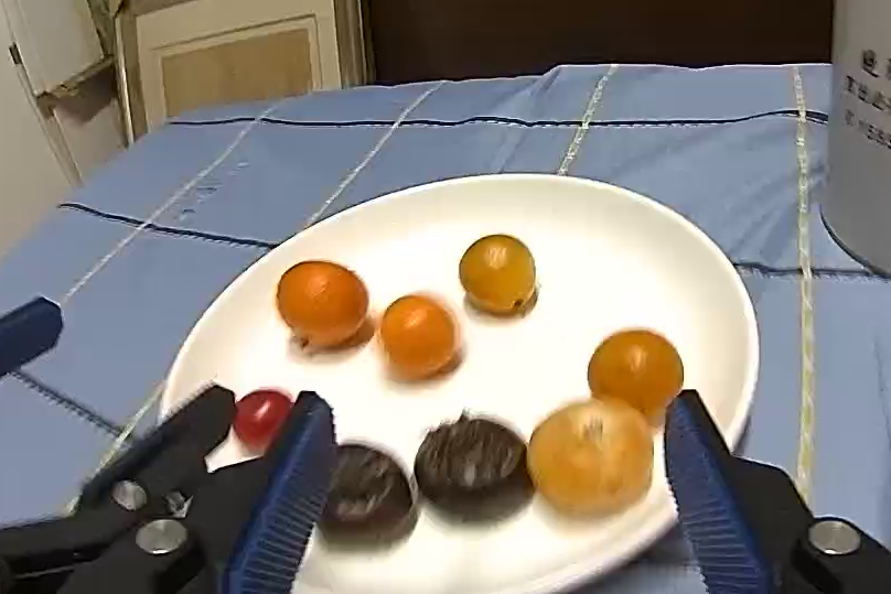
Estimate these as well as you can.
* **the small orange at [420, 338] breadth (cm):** 3.4
